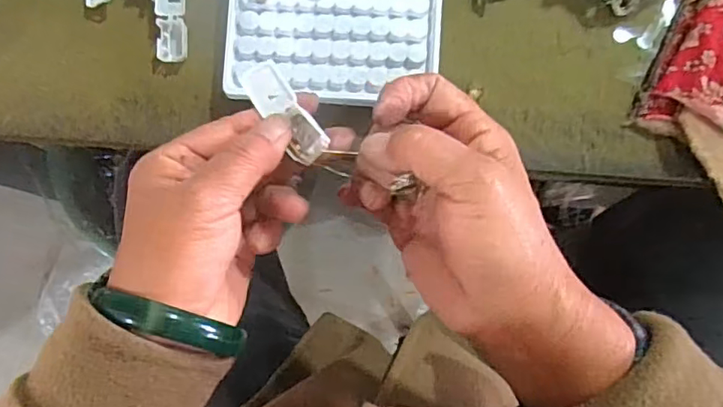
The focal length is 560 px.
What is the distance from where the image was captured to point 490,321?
0.818 feet

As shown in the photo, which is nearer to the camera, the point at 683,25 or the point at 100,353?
the point at 100,353

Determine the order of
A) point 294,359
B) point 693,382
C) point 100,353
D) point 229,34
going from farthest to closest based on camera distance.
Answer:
point 294,359 > point 229,34 > point 693,382 > point 100,353

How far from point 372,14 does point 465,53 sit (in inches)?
2.58

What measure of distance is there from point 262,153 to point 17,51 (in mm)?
231

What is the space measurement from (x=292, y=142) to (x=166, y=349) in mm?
109

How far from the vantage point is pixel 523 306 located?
24.0cm

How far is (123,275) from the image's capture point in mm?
226

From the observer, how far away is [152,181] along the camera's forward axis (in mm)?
244

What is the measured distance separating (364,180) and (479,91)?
0.441ft

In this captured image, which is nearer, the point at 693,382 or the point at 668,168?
the point at 693,382

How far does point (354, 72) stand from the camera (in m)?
0.35

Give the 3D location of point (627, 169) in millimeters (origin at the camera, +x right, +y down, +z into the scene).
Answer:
(161, -20, 362)

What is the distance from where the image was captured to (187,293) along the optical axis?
225 millimetres

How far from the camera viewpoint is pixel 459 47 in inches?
14.63

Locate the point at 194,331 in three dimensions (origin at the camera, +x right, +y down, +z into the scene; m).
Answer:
(-0.071, 0.055, 0.231)

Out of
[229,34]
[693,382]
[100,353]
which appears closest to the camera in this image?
[100,353]

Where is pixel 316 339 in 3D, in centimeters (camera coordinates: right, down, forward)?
(-4.0, 11.7, 47.2)

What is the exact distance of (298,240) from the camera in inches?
41.66

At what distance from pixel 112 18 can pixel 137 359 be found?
25.0 cm

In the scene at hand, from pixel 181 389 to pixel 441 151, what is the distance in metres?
0.15

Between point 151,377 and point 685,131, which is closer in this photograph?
point 151,377

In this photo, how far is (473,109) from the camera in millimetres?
271
